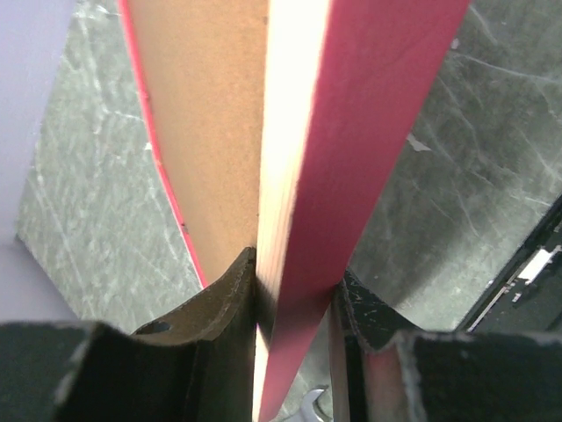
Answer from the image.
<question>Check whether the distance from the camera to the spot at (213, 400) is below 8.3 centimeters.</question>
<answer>yep</answer>
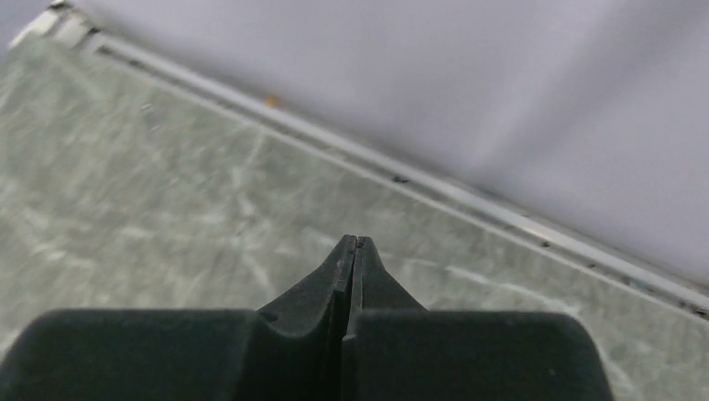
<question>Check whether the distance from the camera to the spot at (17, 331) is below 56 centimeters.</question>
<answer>yep</answer>
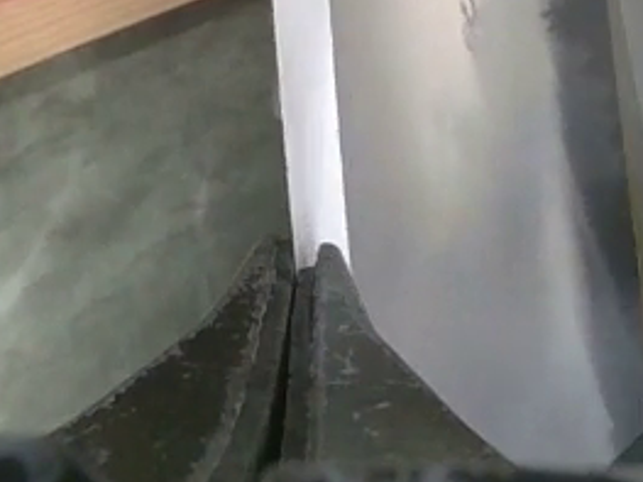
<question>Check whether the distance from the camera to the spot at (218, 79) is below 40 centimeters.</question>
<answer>yep</answer>
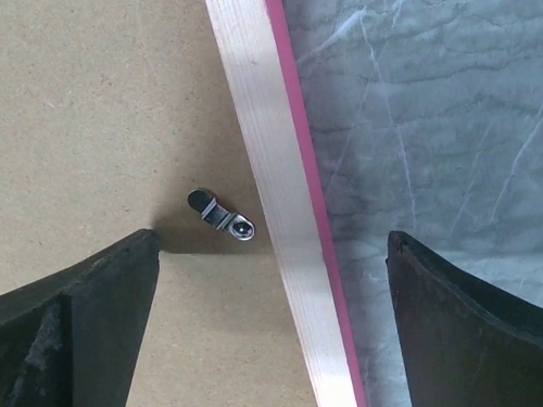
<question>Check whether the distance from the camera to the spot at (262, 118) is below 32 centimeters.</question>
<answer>yep</answer>
